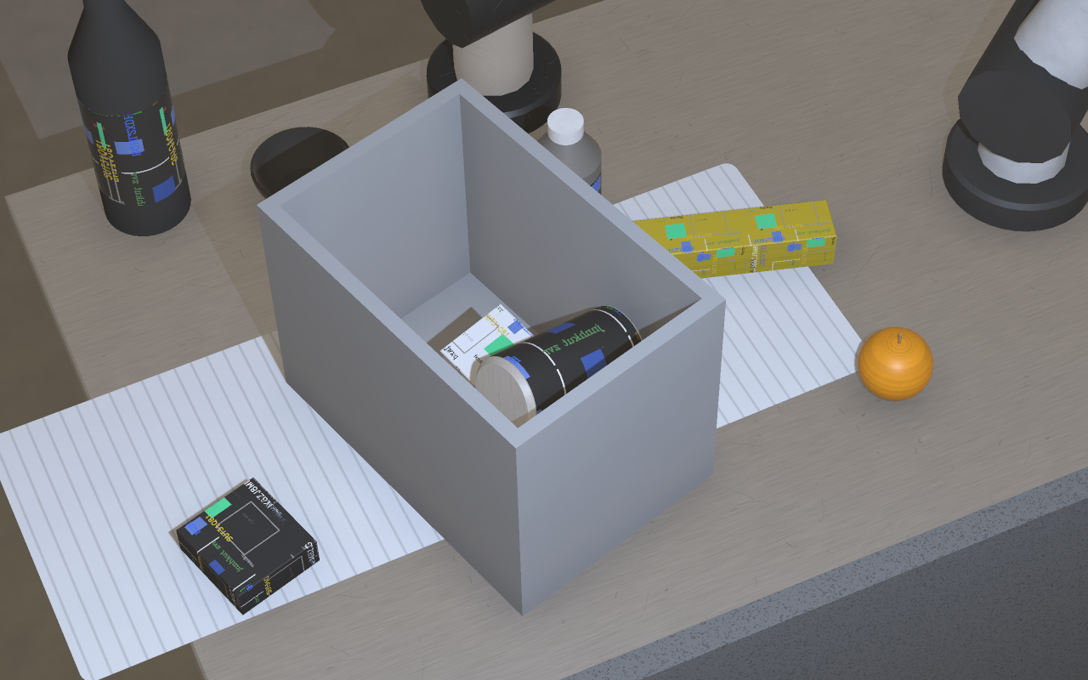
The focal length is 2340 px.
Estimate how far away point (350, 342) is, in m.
1.757
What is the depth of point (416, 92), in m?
2.134
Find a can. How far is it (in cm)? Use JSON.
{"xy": [554, 362], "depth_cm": 172.3}
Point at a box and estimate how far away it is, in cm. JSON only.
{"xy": [248, 546], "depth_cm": 179.6}
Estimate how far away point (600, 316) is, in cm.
177.1
